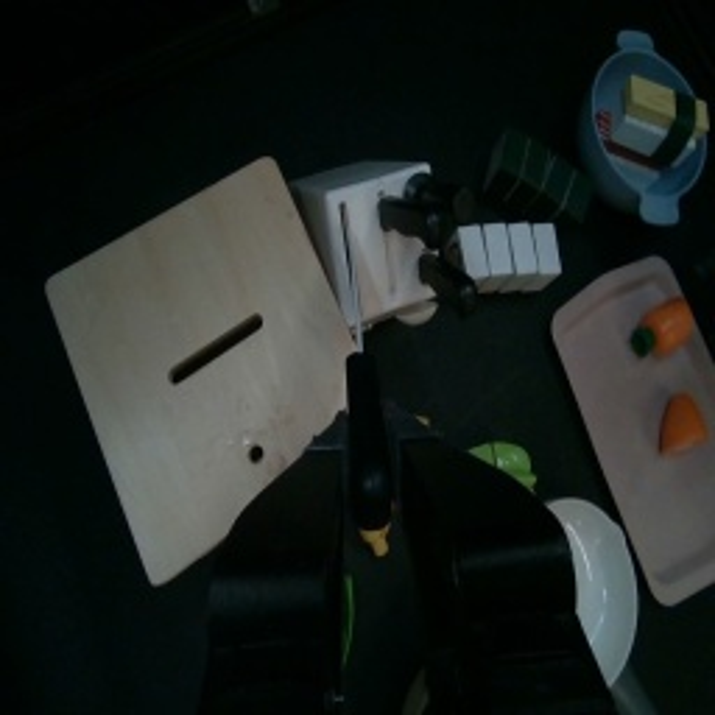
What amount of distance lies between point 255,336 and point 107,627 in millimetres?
209

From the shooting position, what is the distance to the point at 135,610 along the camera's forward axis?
1.058ft

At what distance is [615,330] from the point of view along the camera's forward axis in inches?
16.31

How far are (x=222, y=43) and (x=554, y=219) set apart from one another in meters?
0.327

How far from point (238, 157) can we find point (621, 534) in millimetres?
401

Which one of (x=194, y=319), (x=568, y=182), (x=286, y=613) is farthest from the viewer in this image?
(x=568, y=182)

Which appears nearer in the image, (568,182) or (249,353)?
(249,353)

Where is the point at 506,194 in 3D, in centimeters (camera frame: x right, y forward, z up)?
(14.1, 41.2, 11.9)

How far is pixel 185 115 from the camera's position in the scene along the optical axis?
1.279ft

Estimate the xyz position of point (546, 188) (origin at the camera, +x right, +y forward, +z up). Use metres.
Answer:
(0.171, 0.394, 0.117)

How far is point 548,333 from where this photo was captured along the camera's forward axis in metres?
0.407

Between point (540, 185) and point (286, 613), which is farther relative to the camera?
point (540, 185)

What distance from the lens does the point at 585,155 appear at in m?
0.412

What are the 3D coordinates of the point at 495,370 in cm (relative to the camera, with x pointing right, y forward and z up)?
(12.4, 39.4, -0.6)

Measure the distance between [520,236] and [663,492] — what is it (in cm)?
21.9

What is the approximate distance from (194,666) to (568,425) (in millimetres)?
344

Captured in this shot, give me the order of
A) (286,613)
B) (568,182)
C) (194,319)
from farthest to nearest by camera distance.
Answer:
(568,182) → (194,319) → (286,613)

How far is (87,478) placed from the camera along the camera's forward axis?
0.332 meters

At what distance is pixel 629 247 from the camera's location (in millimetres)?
434

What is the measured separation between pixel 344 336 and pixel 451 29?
32.1 centimetres

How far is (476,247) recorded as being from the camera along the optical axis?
37.3 cm

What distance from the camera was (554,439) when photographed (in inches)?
15.36

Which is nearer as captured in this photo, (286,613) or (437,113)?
(286,613)
